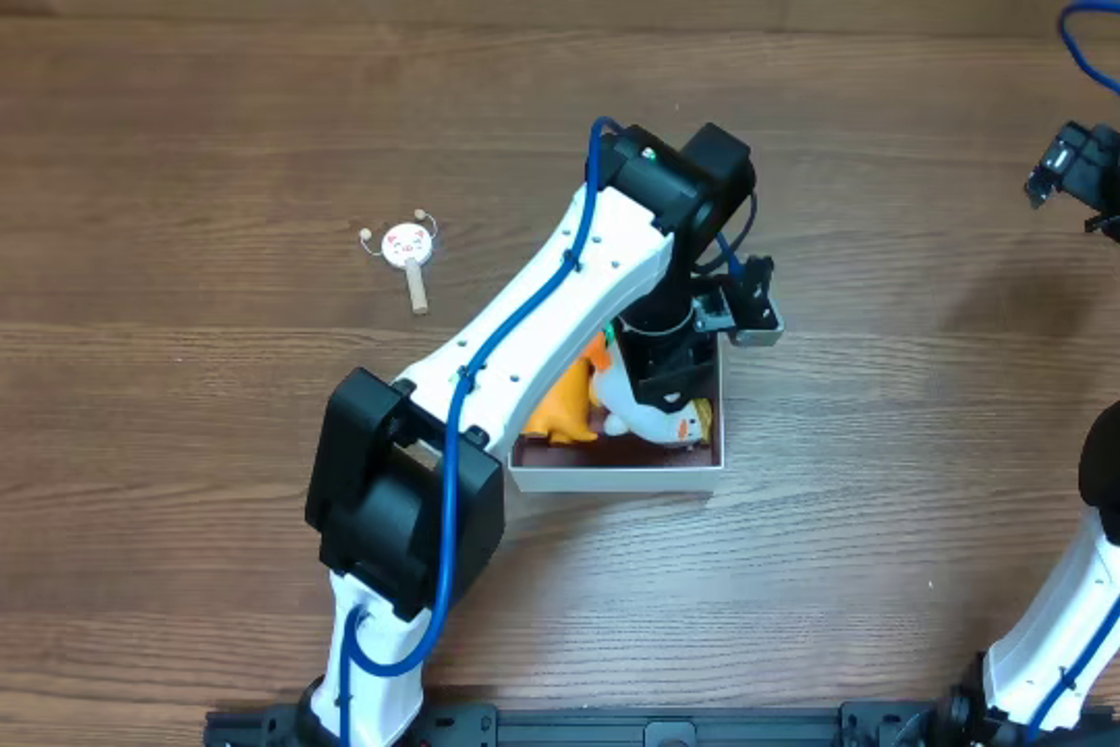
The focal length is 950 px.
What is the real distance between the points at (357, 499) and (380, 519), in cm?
1.9
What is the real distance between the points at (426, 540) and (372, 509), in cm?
4.4
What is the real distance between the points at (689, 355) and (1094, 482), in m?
0.288
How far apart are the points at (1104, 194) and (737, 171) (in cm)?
30.1
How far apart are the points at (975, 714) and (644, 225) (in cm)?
45.0
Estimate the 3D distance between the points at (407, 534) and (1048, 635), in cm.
42.7
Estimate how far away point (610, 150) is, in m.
0.565
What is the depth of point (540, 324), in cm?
50.3
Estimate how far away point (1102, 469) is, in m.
0.567
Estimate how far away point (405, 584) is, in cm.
50.4
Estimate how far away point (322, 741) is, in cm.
67.0
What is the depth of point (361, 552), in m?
0.509
